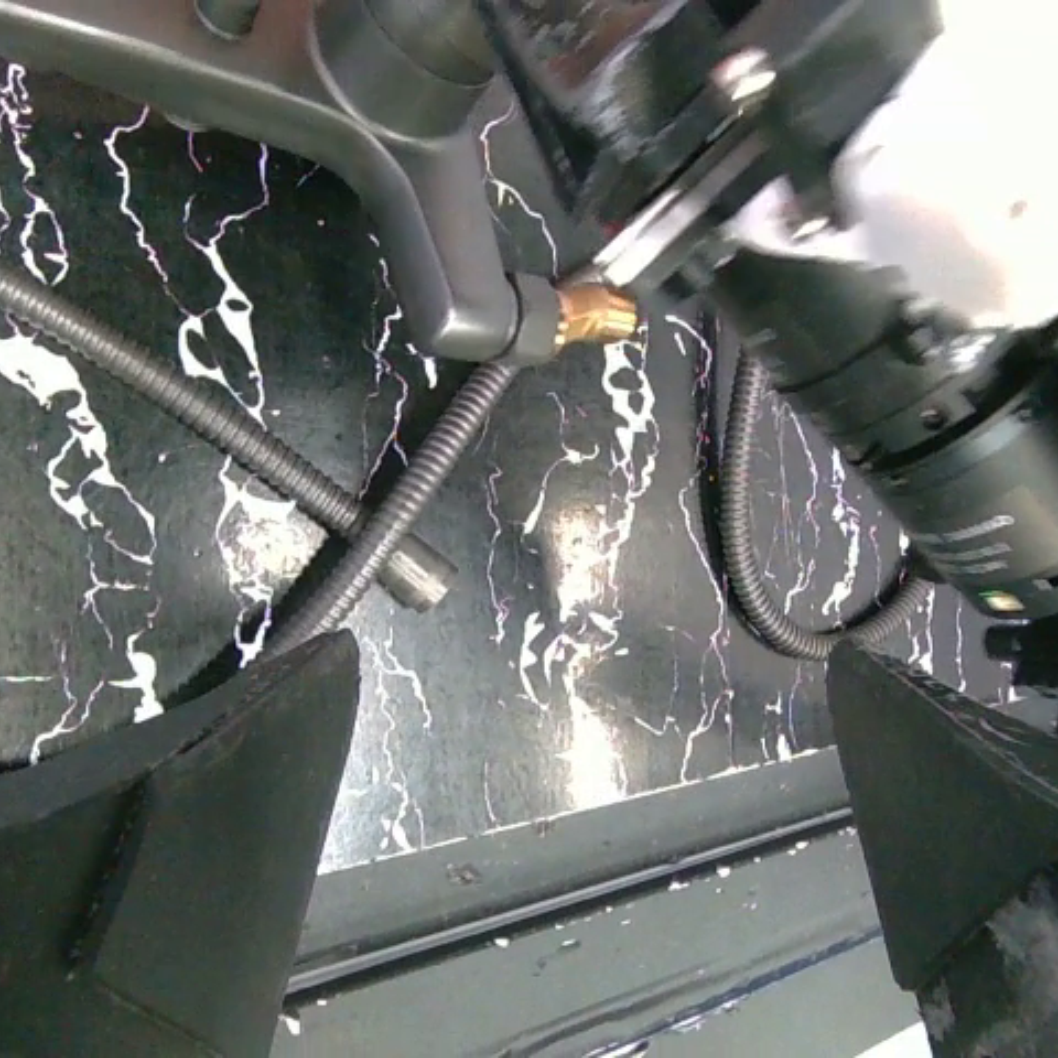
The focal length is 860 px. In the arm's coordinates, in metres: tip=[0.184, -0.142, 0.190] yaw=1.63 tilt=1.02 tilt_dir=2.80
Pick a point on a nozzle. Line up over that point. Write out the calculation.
Nozzle: at (435, 210)
Where the gripper would land: (337, 606)
Offset right in the picture ≈ 0.004 m
Offset up in the picture ≈ 0.110 m
Picture right, in the arm's axes = (cos(yaw), sin(yaw)) = (cos(1.63), sin(1.63)) = (-0.059, 0.998)
Picture up, in the arm's axes = (-sin(yaw), cos(yaw)) = (-0.998, -0.059)
Move = offset right * picture right + offset up * picture up = 0.004 * (-0.059, 0.998) + 0.110 * (-0.998, -0.059) = (-0.110, -0.002) m
New position = tip + move = (0.184, -0.142) + (-0.110, -0.002) = (0.074, -0.144) m
Distance to move = sqrt((-0.110)^2 + (-0.002)^2) = 0.110 m
Lined up before the move (within 0.02 m)? 0.110 >= 0.02, so no
